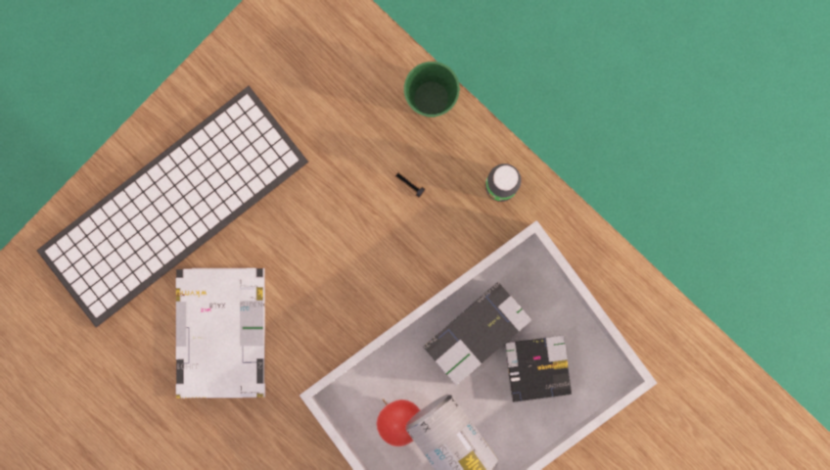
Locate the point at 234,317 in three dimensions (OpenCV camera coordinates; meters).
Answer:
(-0.239, 0.109, 2.353)

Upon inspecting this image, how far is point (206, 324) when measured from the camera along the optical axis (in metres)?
2.352

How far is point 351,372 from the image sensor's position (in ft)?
7.744

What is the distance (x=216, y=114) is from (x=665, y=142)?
957mm

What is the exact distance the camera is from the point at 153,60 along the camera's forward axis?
3040 millimetres

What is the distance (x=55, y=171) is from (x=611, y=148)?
94.9 cm

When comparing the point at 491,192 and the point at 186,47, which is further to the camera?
the point at 186,47

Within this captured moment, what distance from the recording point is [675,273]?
301.9cm

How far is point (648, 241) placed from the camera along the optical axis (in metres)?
3.022

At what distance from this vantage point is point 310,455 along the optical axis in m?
2.358

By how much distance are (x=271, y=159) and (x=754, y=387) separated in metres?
0.709

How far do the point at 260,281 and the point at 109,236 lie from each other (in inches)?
8.29

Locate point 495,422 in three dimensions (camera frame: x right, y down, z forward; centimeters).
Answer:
(10.7, 24.9, 235.7)

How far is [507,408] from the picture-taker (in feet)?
7.735

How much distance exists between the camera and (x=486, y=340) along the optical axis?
7.525 feet

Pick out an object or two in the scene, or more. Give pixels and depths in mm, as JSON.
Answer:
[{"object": "box", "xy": [537, 368], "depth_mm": 2331}]

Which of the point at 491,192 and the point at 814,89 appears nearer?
the point at 491,192

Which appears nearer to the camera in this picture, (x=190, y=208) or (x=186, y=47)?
(x=190, y=208)
